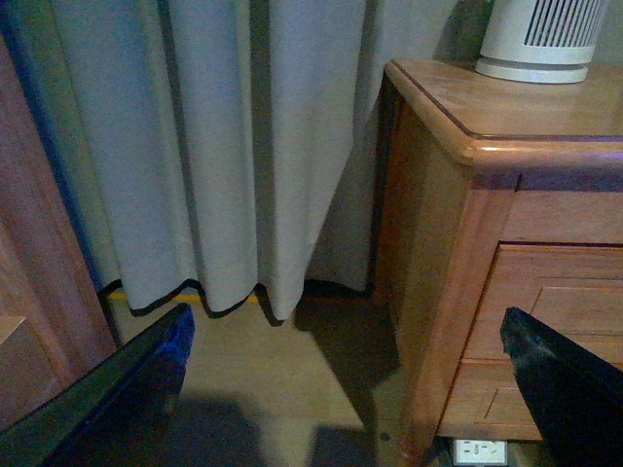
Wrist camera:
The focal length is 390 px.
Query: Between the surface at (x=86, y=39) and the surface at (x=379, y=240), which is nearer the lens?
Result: The surface at (x=86, y=39) sits closer.
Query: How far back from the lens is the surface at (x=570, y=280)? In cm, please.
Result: Roughly 35.3cm from the viewpoint.
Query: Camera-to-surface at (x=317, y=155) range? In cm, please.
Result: Somewhere near 67.1cm.
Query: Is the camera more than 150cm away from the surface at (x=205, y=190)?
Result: No.
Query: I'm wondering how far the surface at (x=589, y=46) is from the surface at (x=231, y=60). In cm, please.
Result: Roughly 46.5cm.
